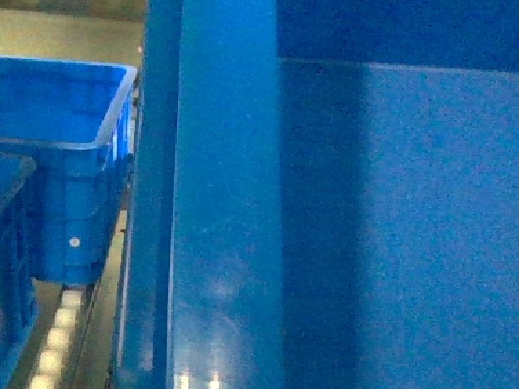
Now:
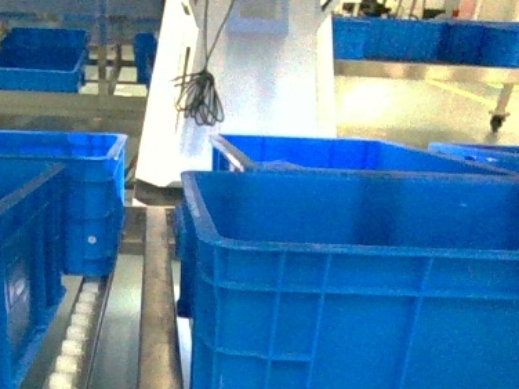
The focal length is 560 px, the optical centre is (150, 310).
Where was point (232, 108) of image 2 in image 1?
hidden
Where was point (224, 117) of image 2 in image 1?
hidden
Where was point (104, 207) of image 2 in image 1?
[89, 205]
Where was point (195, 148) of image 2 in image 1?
hidden
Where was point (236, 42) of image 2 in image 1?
out of view
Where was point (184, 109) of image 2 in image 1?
hidden
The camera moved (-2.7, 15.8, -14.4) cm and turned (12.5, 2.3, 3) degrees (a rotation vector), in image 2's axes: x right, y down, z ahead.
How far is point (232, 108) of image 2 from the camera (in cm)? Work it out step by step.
Same point in image 1: hidden, so can't triangulate
Depth by eye ≈ 134.4 cm
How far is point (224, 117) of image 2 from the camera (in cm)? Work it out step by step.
Same point in image 1: hidden, so can't triangulate
Depth by eye ≈ 135.0 cm
